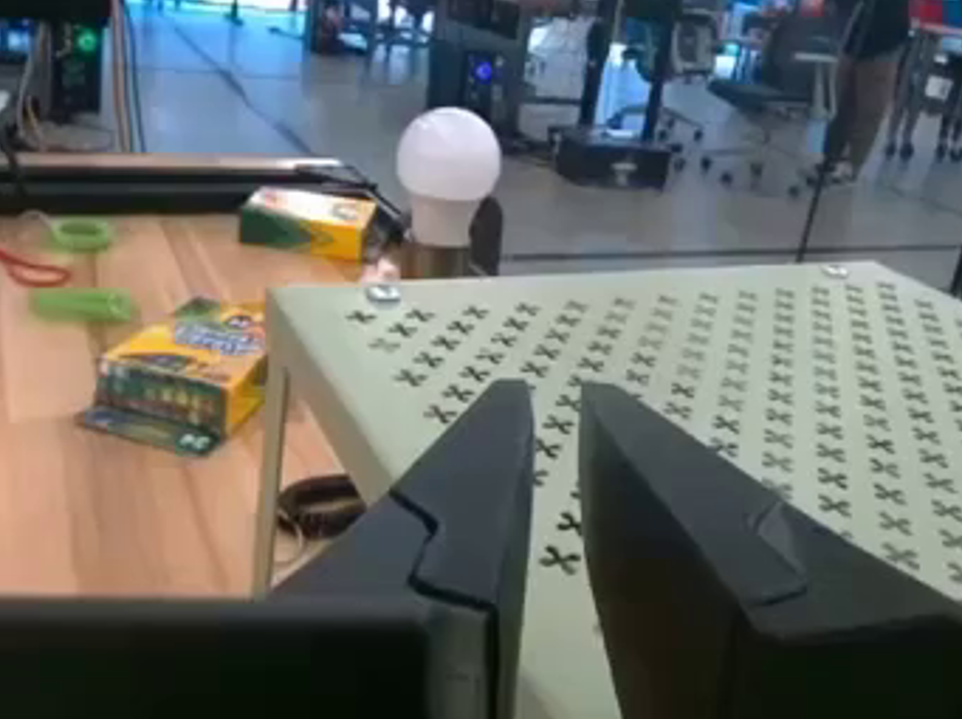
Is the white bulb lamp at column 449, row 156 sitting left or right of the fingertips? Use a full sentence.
To center on the white bulb lamp at column 449, row 156, the arm must translate left.
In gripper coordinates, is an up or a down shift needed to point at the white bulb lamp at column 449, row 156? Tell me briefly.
Go down.
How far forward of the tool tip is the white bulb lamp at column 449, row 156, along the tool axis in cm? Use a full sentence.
The approach-axis offset between the TCP and the white bulb lamp at column 449, row 156 is 39.3 cm.
